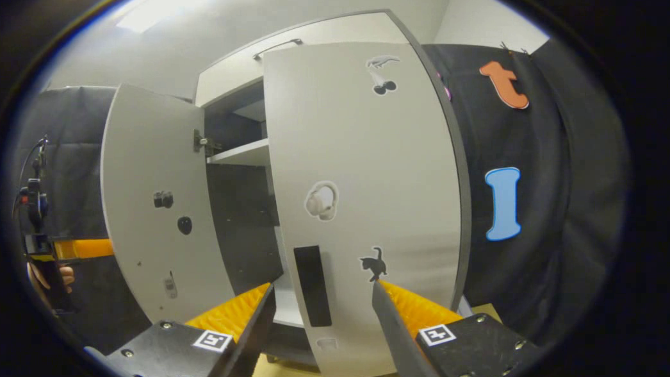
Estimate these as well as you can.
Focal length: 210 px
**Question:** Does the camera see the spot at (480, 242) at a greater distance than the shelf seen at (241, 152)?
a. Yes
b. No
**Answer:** a.

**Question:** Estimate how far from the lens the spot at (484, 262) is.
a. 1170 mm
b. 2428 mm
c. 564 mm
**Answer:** c.

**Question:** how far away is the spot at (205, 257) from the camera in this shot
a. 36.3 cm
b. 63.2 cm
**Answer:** a.

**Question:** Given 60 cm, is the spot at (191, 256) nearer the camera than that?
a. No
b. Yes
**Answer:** b.

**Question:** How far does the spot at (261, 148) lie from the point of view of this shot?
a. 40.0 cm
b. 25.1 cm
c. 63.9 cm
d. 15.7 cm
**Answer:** a.

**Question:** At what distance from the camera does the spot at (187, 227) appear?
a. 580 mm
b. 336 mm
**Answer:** b.

